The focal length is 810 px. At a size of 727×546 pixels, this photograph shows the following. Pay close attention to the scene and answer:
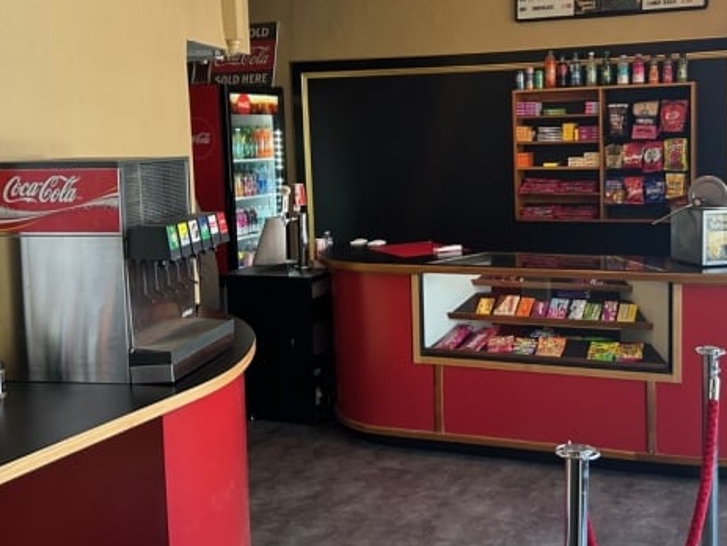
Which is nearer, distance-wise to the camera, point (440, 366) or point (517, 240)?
point (440, 366)

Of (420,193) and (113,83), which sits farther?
(420,193)

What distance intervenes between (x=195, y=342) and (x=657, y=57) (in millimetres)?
4651

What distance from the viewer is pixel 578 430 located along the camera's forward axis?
14.3ft

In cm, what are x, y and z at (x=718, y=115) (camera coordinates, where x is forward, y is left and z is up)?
(601, -274, 122)

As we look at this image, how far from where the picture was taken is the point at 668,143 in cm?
612

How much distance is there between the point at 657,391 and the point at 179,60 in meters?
3.17

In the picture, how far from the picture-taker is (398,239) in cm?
719

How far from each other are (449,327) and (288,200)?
1.69m

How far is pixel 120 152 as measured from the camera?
4.10 metres

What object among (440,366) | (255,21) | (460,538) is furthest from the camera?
(255,21)

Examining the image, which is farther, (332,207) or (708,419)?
(332,207)

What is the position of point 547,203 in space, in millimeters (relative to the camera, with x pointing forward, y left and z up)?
(6625, -1523, 578)

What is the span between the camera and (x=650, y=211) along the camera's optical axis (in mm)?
6252

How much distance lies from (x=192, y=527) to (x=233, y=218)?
3694 millimetres

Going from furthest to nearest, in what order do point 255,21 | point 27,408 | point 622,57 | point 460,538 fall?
point 255,21
point 622,57
point 460,538
point 27,408

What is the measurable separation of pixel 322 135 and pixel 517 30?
6.39 feet

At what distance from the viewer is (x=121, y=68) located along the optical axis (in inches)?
160

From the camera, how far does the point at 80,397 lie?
268 centimetres

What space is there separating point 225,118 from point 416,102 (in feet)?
5.53

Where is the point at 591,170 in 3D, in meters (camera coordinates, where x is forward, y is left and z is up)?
(6.37, -1.83, 0.82)

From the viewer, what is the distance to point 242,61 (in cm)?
730

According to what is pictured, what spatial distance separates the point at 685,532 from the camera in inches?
143
